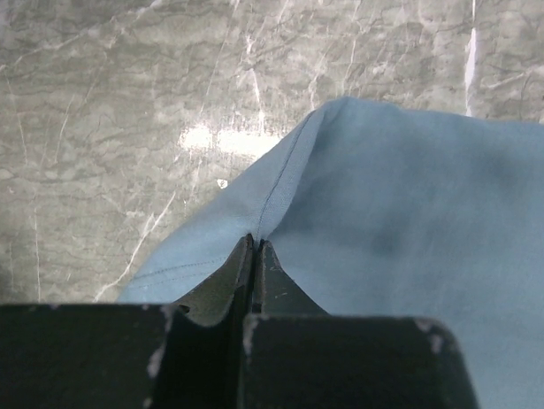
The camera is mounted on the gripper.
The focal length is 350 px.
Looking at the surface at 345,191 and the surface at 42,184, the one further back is the surface at 42,184.
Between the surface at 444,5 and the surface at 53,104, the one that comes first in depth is the surface at 444,5.
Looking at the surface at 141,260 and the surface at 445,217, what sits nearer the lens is the surface at 445,217.
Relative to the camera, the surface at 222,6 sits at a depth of 21 cm.
